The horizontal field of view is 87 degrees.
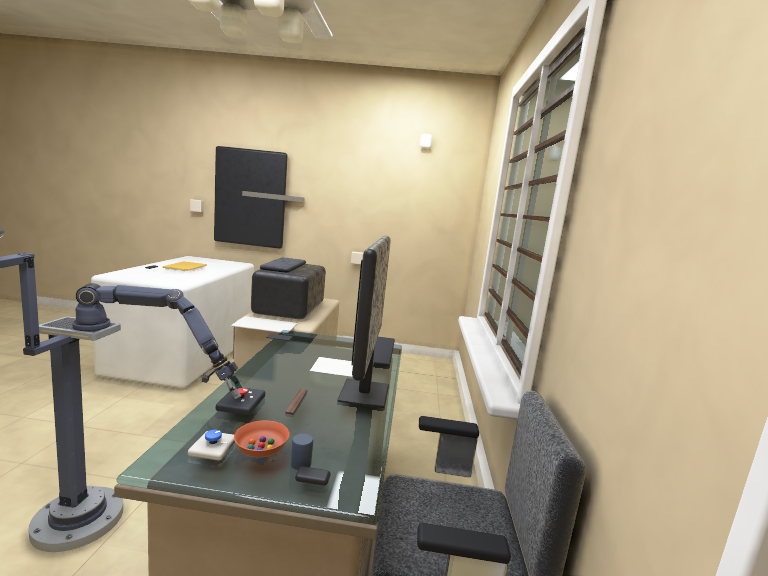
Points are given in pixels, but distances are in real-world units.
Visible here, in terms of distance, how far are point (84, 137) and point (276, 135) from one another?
2.179 metres

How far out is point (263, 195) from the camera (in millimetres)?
4360

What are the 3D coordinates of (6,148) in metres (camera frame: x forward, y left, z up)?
(4.599, 4.266, 1.576)

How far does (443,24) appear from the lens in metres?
3.023

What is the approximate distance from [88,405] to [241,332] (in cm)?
121.0

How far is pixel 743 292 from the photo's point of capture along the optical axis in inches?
29.97

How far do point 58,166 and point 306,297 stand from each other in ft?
12.261

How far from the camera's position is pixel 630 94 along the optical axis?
4.250 feet

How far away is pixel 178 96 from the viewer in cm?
431.6

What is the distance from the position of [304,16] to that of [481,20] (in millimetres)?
1543

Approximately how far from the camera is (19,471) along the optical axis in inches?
87.41

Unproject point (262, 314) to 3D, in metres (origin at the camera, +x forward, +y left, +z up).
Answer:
(3.104, 0.927, -0.202)

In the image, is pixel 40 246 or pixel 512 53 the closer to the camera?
pixel 512 53

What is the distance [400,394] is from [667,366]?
280.0cm

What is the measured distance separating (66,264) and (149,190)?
1.420m

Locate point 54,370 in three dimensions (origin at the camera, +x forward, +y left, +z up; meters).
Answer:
(1.747, 1.415, -0.354)

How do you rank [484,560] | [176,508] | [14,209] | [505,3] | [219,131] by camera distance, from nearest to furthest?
[484,560] → [176,508] → [505,3] → [219,131] → [14,209]

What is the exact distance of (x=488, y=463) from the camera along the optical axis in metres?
2.575

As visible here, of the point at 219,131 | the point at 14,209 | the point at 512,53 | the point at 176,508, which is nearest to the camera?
the point at 176,508

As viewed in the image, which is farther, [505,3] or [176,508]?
[505,3]

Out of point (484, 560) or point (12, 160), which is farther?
point (12, 160)

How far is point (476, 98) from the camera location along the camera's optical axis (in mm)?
4059

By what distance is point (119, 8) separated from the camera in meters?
3.366
